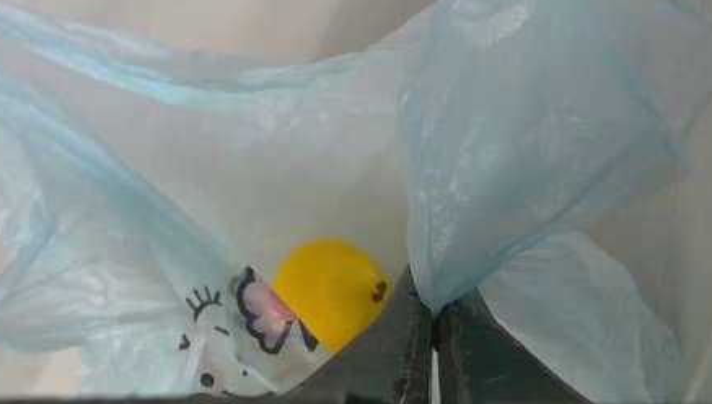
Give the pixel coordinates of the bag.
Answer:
(559, 82)

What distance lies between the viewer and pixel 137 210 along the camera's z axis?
314mm

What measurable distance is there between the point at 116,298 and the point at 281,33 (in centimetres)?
31.9

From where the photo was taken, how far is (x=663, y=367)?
371 mm

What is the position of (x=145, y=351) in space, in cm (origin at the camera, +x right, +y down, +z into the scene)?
(-9.1, 6.5, 31.9)

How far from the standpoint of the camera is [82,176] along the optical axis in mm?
308

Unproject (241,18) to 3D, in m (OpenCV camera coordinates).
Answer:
(-0.092, -0.151, 0.592)

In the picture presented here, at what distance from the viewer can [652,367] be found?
37.0 cm

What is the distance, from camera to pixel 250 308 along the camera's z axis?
1.049 feet

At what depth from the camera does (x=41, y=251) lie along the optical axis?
0.30 meters

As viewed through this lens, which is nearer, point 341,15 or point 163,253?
point 163,253

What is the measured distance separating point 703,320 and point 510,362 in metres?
0.34

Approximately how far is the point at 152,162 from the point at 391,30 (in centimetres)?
26.5

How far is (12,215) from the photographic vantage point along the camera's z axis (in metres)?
0.31

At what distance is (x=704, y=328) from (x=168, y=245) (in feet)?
0.95

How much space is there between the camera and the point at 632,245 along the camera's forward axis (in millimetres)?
408
